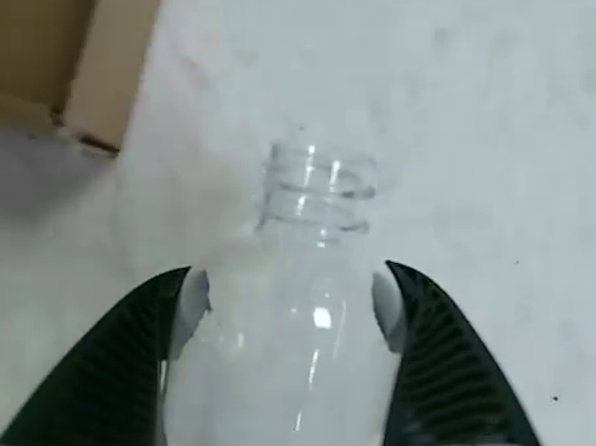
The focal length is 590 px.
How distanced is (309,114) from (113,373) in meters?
0.12

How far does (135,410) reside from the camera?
0.09 m

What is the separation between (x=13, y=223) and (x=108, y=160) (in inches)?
1.44

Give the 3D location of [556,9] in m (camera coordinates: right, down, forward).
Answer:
(0.089, -0.074, 0.204)

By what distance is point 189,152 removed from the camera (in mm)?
196

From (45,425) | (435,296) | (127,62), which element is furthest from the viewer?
(127,62)

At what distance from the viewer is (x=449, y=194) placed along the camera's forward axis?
19.7cm

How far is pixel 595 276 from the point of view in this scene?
0.20 metres

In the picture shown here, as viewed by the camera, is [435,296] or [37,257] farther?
[37,257]

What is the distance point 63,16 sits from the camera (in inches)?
8.03

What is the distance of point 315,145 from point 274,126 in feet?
0.05

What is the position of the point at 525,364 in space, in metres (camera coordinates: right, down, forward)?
(0.073, 0.045, 0.192)

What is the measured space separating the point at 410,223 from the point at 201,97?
3.22 inches

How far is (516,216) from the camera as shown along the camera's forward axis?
0.20 metres

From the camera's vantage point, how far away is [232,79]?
0.20m

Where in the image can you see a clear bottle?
(317,281)

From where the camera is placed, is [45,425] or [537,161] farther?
[537,161]

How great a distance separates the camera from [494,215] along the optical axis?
196 mm
